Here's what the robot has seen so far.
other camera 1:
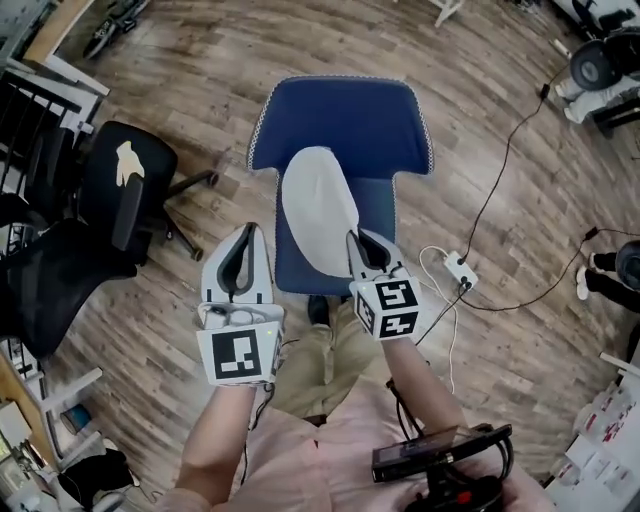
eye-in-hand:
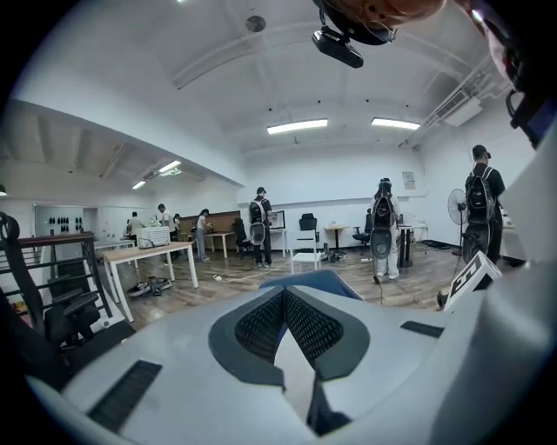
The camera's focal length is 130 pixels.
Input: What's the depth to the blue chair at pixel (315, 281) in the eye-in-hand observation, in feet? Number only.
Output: 1.3
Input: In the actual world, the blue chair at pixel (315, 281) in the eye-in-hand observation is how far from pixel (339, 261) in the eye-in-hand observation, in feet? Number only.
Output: 8.4
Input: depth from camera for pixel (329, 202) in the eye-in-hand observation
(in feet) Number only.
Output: 11.4
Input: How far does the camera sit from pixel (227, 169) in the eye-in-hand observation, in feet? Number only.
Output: 9.1
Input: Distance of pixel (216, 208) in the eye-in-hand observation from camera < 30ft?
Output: Yes.
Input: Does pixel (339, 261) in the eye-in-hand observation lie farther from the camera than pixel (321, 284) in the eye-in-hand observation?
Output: Yes.
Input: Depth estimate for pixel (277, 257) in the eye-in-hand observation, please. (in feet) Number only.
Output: 10.7
